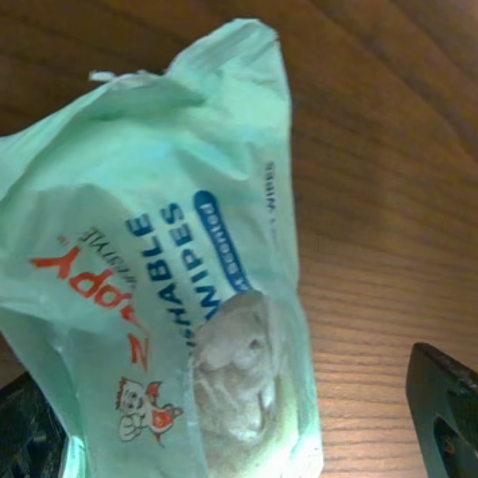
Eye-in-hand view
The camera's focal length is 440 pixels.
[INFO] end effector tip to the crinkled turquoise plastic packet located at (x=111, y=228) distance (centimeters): 5
